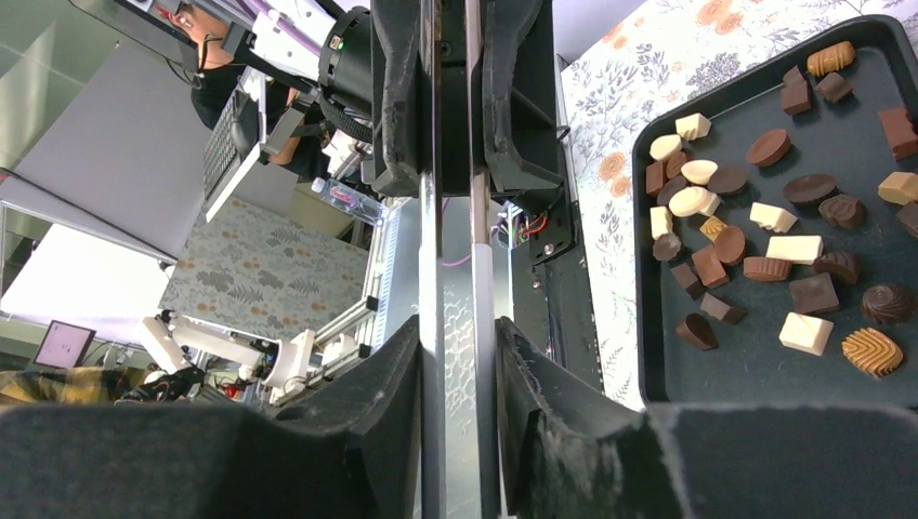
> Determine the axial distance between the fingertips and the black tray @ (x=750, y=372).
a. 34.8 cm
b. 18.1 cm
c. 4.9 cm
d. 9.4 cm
d
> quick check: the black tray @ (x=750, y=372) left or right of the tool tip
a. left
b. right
b
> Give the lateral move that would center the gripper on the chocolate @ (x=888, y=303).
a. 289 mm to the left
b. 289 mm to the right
b
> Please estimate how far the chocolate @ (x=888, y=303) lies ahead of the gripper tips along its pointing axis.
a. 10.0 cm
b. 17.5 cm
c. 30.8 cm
a
